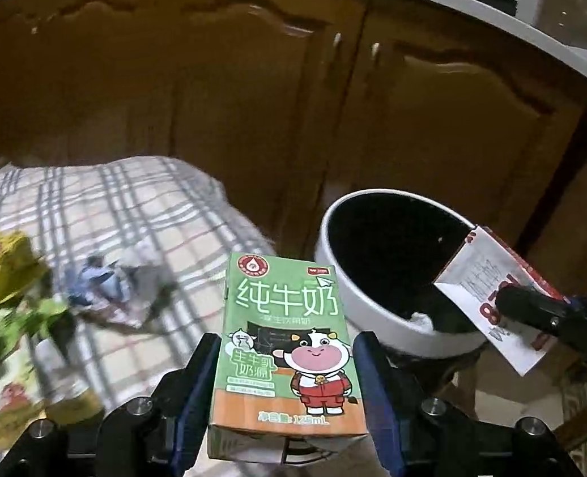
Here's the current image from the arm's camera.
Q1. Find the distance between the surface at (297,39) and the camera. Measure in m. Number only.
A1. 0.587

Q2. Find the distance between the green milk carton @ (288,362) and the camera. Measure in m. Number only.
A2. 0.107

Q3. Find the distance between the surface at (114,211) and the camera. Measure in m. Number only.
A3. 0.308

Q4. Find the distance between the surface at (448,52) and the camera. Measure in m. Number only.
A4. 0.512

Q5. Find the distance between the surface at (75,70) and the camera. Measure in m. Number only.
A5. 0.769

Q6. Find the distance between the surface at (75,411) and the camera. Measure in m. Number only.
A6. 0.150

